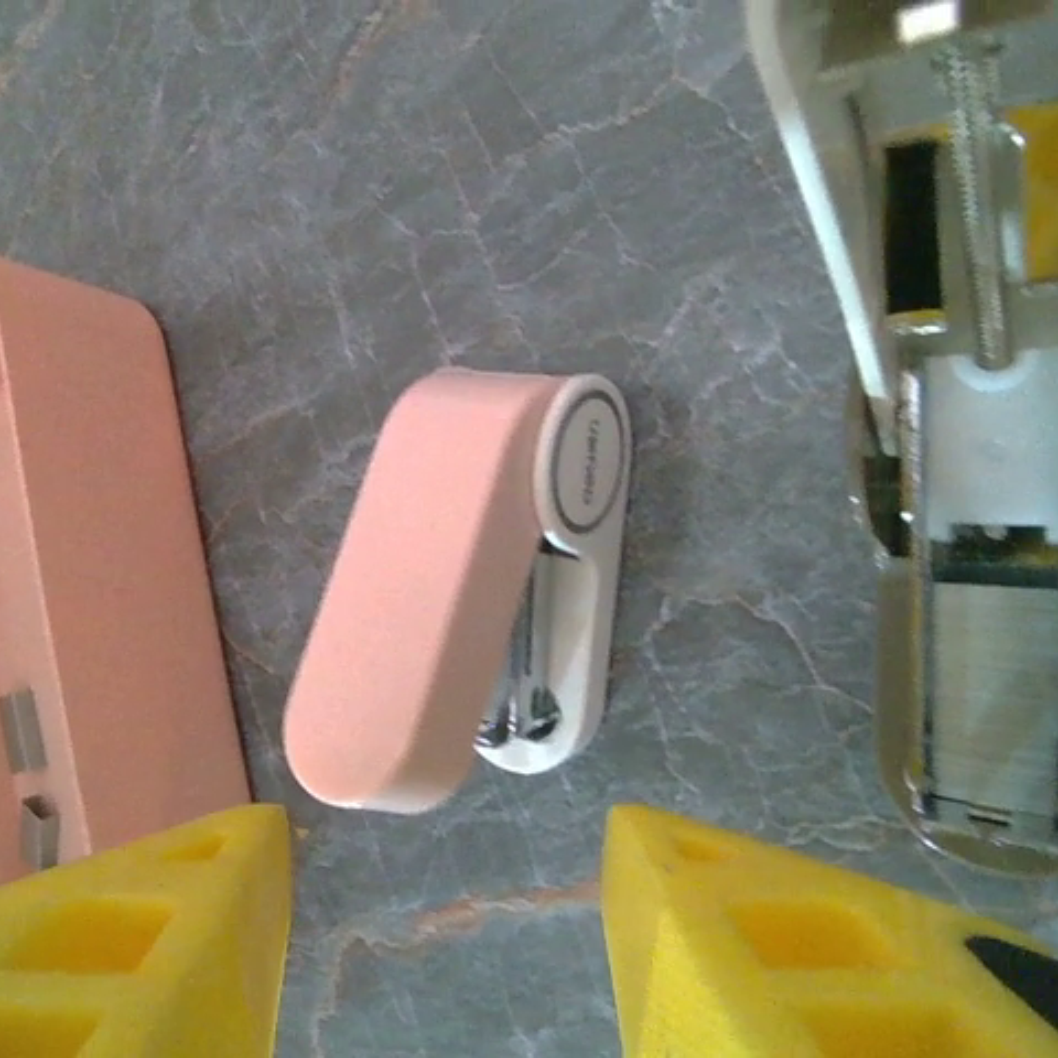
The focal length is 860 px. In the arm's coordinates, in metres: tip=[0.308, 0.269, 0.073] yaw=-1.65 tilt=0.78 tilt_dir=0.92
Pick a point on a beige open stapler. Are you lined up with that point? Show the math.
Beige open stapler: at (988, 596)
Where the gripper would land if lowered vertically: (672, 728)
Offset right in the image ≈ 0.044 m
Offset up in the image ≈ 0.027 m
Image right, in the arm's axes = (cos(yaw), sin(yaw)) = (cos(-1.65), sin(-1.65)) = (-0.079, -0.997)
Image up, in the arm's axes = (-sin(yaw), cos(yaw)) = (0.997, -0.079)
Move = offset right × image right + offset up × image up = 0.044 × (-0.079, -0.997) + 0.027 × (0.997, -0.079) = (0.023, -0.046) m
Target = tip + move = (0.308, 0.269) + (0.023, -0.046) = (0.331, 0.223) m
Distance to move = √(0.023² + (-0.046)²) = 0.051 m
Lined up (within 0.02 m)? 0.051 ≥ 0.02, so no
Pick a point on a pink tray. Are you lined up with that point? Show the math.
Pink tray: at (84, 508)
Where the gripper would land if lowered vertically: (672, 728)
Offset right in the image ≈ -0.110 m
Offset up in the image ≈ 0.033 m
Image right, in the arm's axes = (cos(yaw), sin(yaw)) = (cos(-1.65), sin(-1.65)) = (-0.079, -0.997)
Image up, in the arm's axes = (-sin(yaw), cos(yaw)) = (0.997, -0.079)
Move = offset right × image right + offset up × image up = -0.110 × (-0.079, -0.997) + 0.033 × (0.997, -0.079) = (0.042, 0.107) m
Target = tip + move = (0.308, 0.269) + (0.042, 0.107) = (0.350, 0.376) m
Distance to move = √(0.042² + 0.107²) = 0.115 m
Lined up (within 0.02 m)? 0.115 ≥ 0.02, so no
